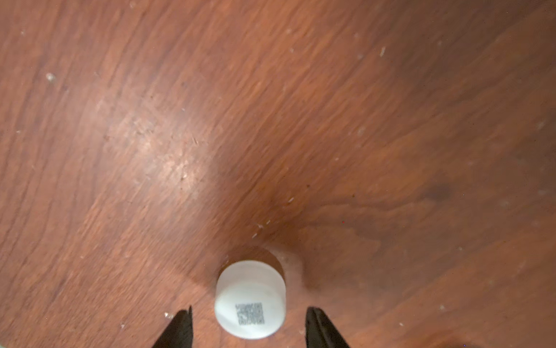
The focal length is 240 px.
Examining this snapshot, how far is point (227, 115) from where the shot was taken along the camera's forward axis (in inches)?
3.16

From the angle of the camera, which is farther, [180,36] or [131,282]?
[131,282]

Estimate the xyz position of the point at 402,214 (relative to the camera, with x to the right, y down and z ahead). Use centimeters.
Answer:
(4.6, 1.5, 9.7)

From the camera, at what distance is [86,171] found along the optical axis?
8.3 cm

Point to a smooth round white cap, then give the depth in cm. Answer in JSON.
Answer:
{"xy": [249, 299], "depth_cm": 8.6}

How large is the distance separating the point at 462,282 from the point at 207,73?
0.127 m

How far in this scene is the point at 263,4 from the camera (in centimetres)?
7.2

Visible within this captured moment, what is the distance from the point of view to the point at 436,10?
76mm

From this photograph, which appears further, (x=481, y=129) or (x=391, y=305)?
(x=391, y=305)

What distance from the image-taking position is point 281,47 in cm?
7.6

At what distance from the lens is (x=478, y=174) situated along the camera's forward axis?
0.094 m

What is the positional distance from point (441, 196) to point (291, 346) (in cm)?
9.1

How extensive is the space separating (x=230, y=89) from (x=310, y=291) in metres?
0.083

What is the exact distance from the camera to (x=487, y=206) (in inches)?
3.89

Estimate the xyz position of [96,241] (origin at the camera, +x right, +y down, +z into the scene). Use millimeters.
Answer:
(-76, 26, 92)

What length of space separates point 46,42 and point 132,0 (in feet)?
0.100

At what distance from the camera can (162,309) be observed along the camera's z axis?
0.105 metres

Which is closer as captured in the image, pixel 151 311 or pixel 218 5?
pixel 218 5
